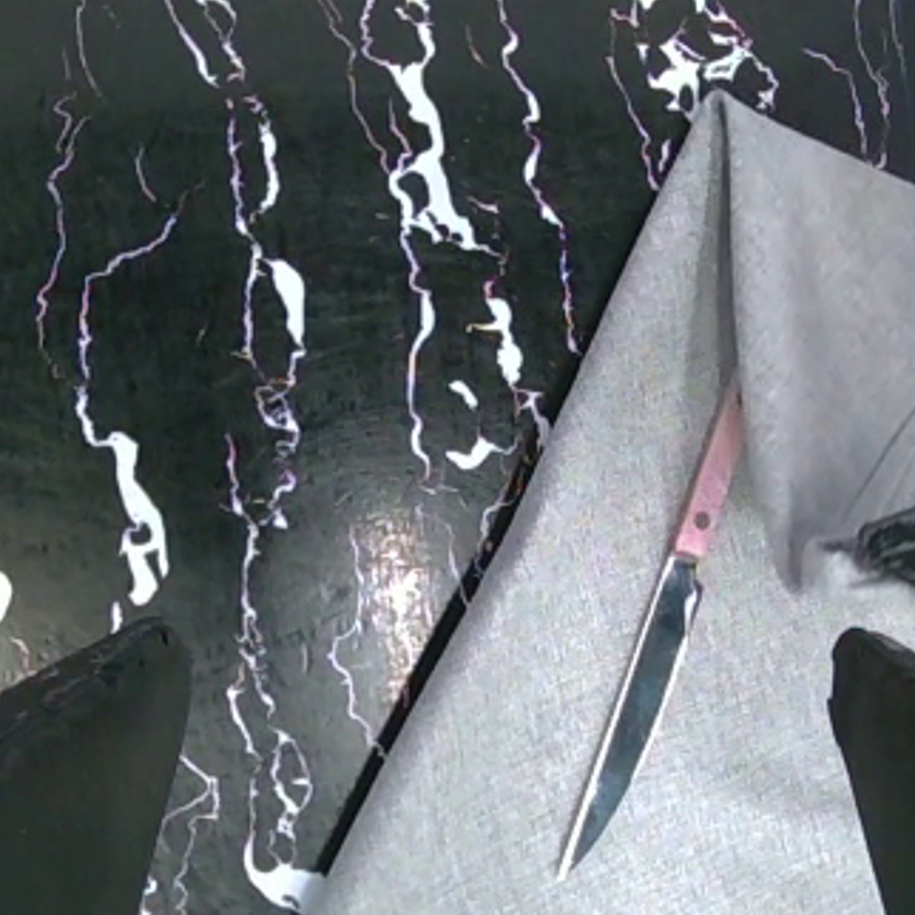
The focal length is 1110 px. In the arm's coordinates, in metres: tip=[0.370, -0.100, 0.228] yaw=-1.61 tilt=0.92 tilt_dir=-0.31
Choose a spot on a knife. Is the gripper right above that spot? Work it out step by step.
Knife: at (652, 677)
Going straight down, the gripper lands at: (296, 561)
Error right in the picture ≈ 0.124 m
Error up in the picture ≈ -0.042 m
Picture right, in the arm's axes = (cos(yaw), sin(yaw)) = (cos(-1.61), sin(-1.61)) = (-0.039, -0.999)
Picture up, in the arm's axes = (-sin(yaw), cos(yaw)) = (0.999, -0.039)
Move = error right × picture right + error up × picture up = 0.124 × (-0.039, -0.999) + (-0.042) × (0.999, -0.039) = (-0.047, -0.122) m
New position = tip + move = (0.370, -0.100) + (-0.047, -0.122) = (0.323, -0.222) m
Length of the move = √((-0.047)² + (-0.122)²) = 0.131 m
Lined up (within 0.02 m)? 0.131 ≥ 0.02, so no
